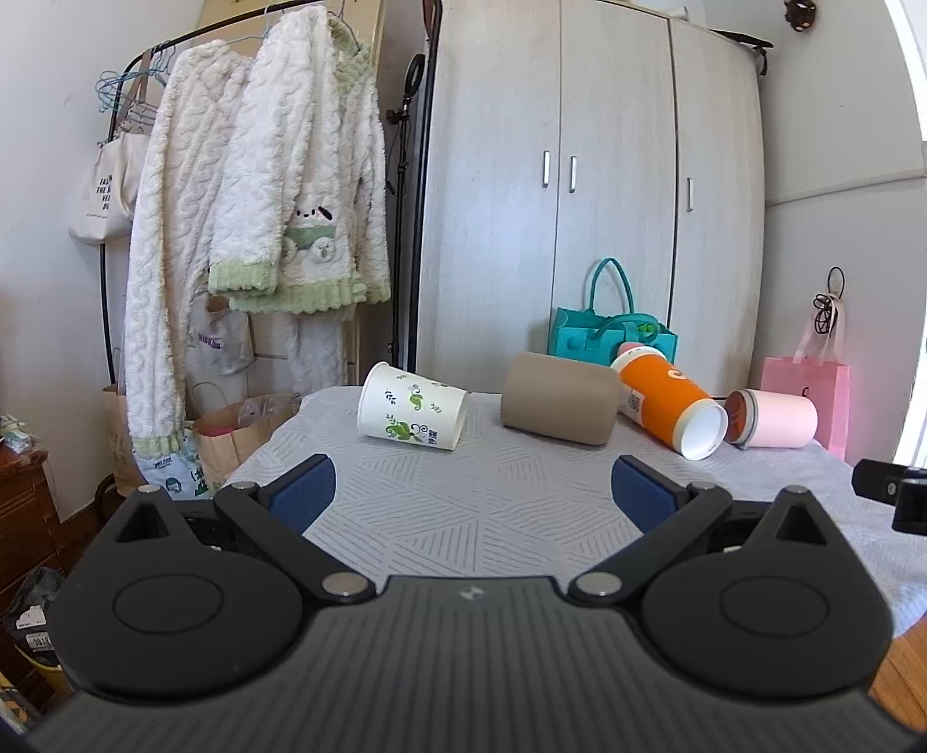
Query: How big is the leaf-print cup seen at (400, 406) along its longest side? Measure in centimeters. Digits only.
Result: 8.6
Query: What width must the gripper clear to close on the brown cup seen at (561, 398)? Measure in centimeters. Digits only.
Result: 7.2
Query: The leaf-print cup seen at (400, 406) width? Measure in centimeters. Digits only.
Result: 5.6
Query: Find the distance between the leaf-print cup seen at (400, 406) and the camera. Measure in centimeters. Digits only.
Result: 34.3
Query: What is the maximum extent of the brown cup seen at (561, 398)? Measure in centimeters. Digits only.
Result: 10.5
